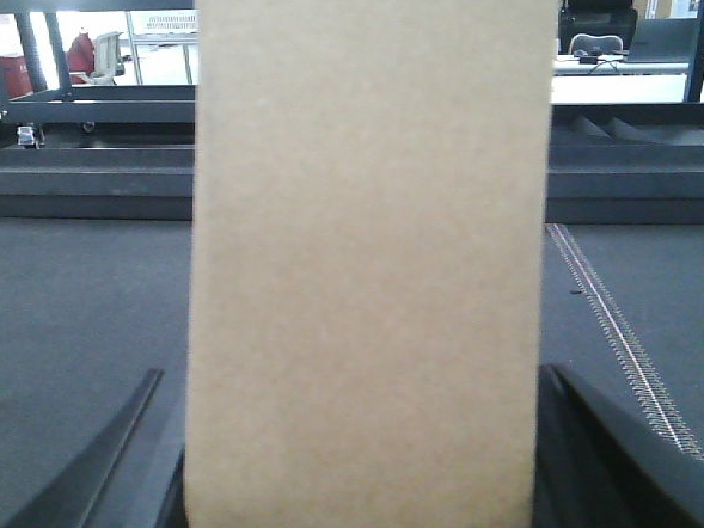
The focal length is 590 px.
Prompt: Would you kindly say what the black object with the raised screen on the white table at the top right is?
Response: A laptop

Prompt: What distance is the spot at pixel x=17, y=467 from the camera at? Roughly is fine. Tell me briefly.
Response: The depth is 45 cm.

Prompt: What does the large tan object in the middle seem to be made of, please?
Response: It seems to be made of cardboard.

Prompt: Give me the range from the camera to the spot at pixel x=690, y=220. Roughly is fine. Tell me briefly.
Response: Around 86 cm.

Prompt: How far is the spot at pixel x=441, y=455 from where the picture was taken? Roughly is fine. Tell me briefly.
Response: I'd say 8 cm.

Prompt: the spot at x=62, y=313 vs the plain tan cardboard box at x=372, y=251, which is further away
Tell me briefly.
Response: The spot at x=62, y=313 is the more distant one.

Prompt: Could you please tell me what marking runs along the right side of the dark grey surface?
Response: A pale, stitched-looking zigzag line

